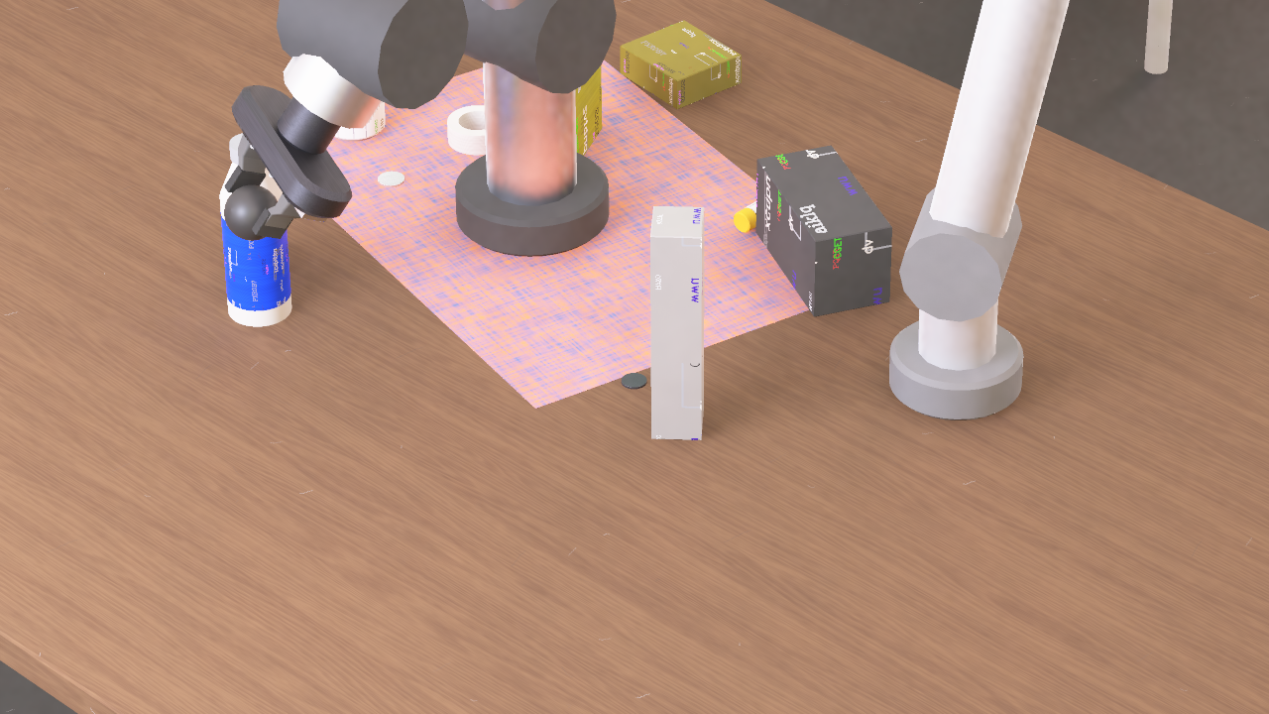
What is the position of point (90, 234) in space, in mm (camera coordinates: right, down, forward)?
(-451, -102, 3409)

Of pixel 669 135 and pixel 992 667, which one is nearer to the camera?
pixel 992 667

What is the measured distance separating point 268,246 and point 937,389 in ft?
1.781

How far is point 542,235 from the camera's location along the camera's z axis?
3.360 meters

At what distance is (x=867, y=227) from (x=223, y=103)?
638 mm

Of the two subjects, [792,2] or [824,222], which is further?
[792,2]

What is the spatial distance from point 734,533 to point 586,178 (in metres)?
0.463

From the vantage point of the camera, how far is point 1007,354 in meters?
3.190

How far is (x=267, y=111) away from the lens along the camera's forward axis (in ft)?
10.226

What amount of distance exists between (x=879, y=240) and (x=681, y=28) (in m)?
0.431

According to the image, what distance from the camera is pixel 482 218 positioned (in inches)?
132.53

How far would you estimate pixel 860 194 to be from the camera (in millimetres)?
3313

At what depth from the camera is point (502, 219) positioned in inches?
132.25

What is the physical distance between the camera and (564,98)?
3334 millimetres

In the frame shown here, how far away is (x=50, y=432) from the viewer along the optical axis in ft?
10.407

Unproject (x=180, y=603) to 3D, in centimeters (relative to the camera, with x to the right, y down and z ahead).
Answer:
(-33.0, 17.9, 299.2)

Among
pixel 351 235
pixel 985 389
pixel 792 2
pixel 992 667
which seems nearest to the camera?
pixel 992 667

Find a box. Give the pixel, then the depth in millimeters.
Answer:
(680, 64), 3574 millimeters
